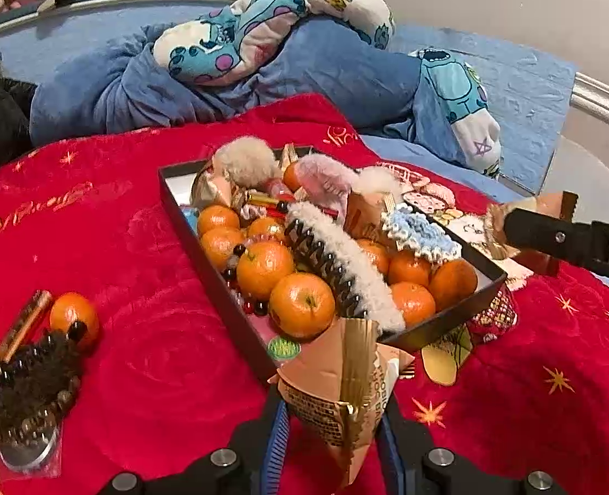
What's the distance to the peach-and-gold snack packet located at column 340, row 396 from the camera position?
around 89 mm
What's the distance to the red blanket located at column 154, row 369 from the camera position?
around 179 mm
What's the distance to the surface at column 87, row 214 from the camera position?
around 339 mm
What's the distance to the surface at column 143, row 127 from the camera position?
around 636 mm
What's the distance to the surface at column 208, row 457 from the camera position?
around 70 mm
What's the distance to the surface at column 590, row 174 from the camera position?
around 570 mm
